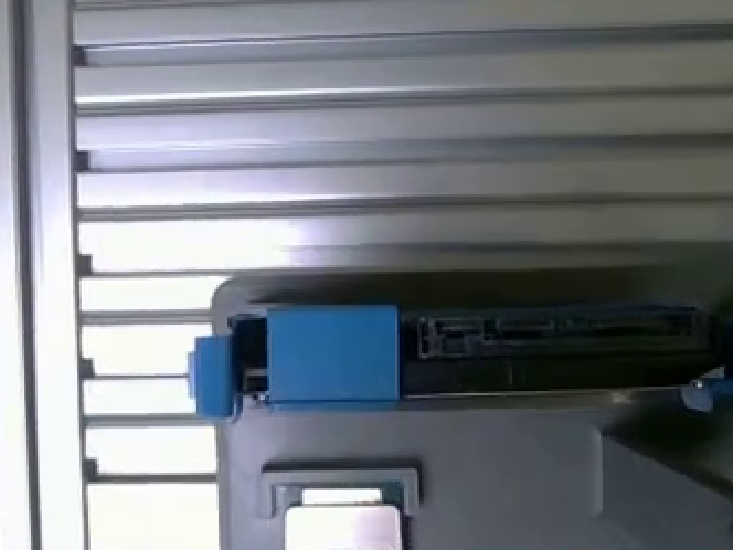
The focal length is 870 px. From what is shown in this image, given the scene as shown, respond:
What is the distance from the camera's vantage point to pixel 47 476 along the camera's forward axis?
12.70 inches

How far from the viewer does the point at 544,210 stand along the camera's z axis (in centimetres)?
33.1

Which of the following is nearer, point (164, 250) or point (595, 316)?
point (595, 316)

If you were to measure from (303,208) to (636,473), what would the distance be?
149mm

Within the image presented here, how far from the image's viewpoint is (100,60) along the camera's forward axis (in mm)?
328

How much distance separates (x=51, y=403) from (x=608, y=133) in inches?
9.14

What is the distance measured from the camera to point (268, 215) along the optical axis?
32.7 centimetres

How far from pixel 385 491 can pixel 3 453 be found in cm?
14.7

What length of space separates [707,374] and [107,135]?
0.23 metres

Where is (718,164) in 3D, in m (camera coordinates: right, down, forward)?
(0.128, -0.040, 0.334)

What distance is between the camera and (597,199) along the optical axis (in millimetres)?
332

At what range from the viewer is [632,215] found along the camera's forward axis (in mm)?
332

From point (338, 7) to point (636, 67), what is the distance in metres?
0.11

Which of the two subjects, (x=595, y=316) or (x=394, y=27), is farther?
(x=394, y=27)

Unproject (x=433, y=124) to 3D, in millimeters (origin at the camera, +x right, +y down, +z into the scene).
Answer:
(24, -55, 330)

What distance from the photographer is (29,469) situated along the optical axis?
32.0 cm

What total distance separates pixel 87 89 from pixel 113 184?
0.04 meters

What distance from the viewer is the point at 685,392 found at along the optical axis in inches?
7.46

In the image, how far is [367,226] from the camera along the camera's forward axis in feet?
1.08

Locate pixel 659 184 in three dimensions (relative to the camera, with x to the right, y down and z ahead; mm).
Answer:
(107, -33, 333)

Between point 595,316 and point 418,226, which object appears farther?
point 418,226
